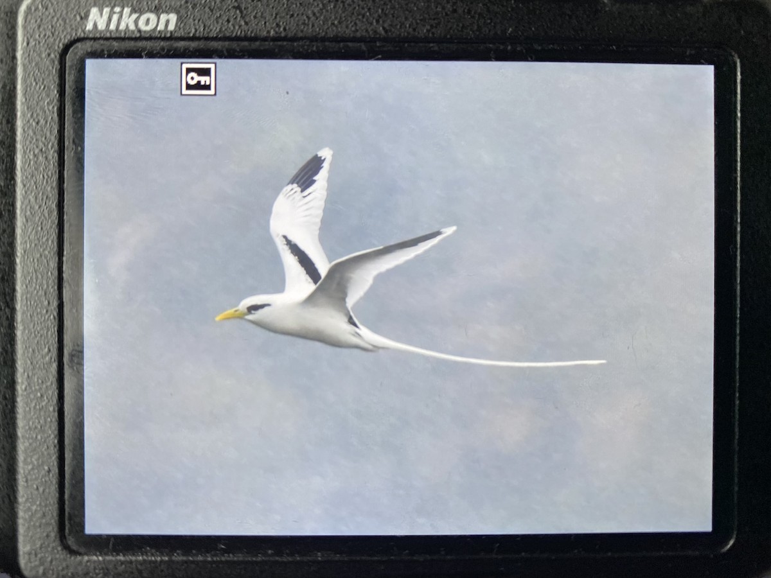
camera-to-screen bezel distance - 11 cm
pixel (172, 66) depth (from camera) - 11 cm
pixel (679, 434) camera range - 11 cm
pixel (372, 193) depth value - 11 cm
distance between the screen bezel located at (406, 544) and pixel (679, 434) - 3 cm
